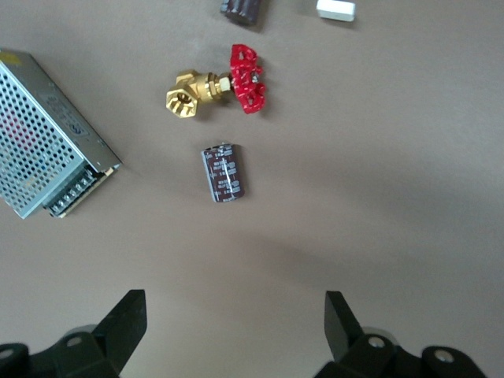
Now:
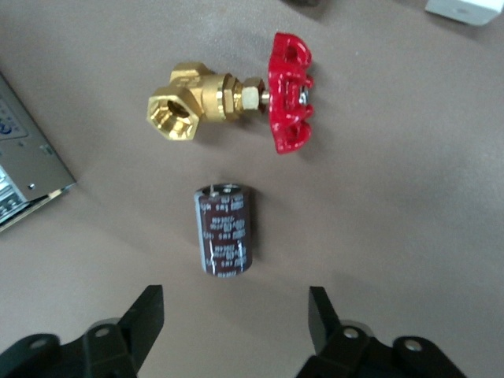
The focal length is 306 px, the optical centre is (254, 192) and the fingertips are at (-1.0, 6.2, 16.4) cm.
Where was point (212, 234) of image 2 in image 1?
[215, 173]
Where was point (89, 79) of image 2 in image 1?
[124, 92]
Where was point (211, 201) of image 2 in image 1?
[211, 151]
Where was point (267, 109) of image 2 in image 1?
[234, 88]
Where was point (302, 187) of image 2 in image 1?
[268, 138]
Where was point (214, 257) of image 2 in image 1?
[218, 189]
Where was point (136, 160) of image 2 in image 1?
[161, 140]
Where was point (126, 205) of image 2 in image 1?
[157, 172]
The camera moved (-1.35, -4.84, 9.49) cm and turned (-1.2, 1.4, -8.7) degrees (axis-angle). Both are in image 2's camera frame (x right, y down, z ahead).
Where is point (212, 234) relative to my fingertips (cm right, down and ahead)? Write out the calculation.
Same point in image 1: (215, 173)
Lens distortion: small
Corrected for the turn = (215, 173) rotated by (1.2, -1.4, 8.7) degrees = (211, 160)
Parallax in y = 160 - 234 = -74 px
Pixels from centre = 160 - 192 = -32 px
Depth = (focal length * move down - pixels from centre * move ahead) / parallax = (306 * (-4.84) - (-32) * 9.49) / (-74) = (-1481.04 - (-303.68)) / (-74) = -1177.36 / (-74) = 15.9 cm
Right of the camera = (x - centre x) * depth / focal length = (212 - 254) * 15.9 / 306 = -2.2 cm
Down from the camera = (y - centre y) * depth / focal length = (234 - 192) * 15.9 / 306 = 2.2 cm
Offset = (right, down, depth) - fingertips = (-2.2, 2.2, 15.9) - (-1.0, 6.2, 16.4) = (-1.2, -4.0, -0.5) cm
Between the fingers? no
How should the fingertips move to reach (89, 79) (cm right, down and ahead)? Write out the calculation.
Same point in image 1: (124, 92)
Lens distortion: small
Corrected for the turn = (124, 92) rotated by (1.2, -1.4, 8.7) degrees = (132, 64)
Parallax in x = 132 - 89 = 43 px
Pixels from centre = 132 - 254 = -122 px
Depth = (focal length * move right - pixels from centre * move ahead) / parallax = (306 * (-1.35) - (-122) * 9.49) / 43 = (-413.1 - (-1157.78)) / 43 = 744.68 / 43 = 17.3 cm
Right of the camera = (x - centre x) * depth / focal length = (89 - 254) * 17.3 / 306 = -9.3 cm
Down from the camera = (y - centre y) * depth / focal length = (79 - 192) * 17.3 / 306 = -6.4 cm
Offset = (right, down, depth) - fingertips = (-9.3, -6.4, 17.3) - (-1.0, 6.2, 16.4) = (-8.3, -12.6, 0.9) cm
Between the fingers? no
